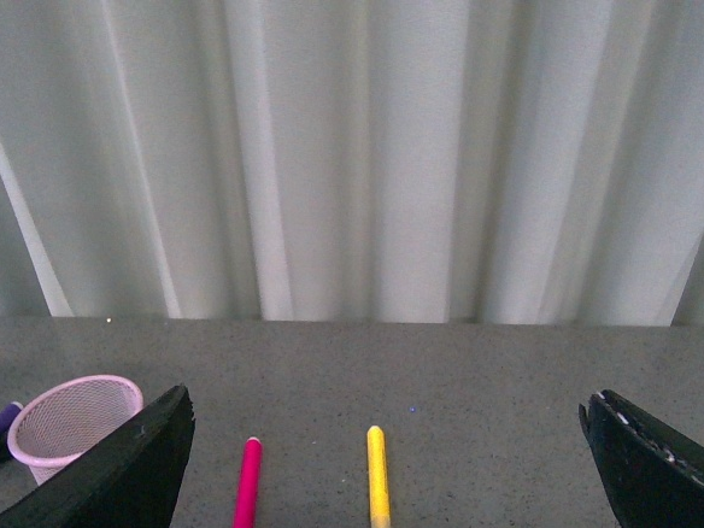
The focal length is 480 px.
For the fingers to point straight at the pink pen at pixel [252, 451], how much horizontal and vertical travel is needed (centimeters)? left: 9.3 / down: 28.0
How far are the pincers' tips from the yellow pen at pixel [375, 439] (centimeters)? 36.8
What is the forward (approach-axis) distance from the jaw tips to the pink pen at pixel [252, 451] (centimeters)? 23.7
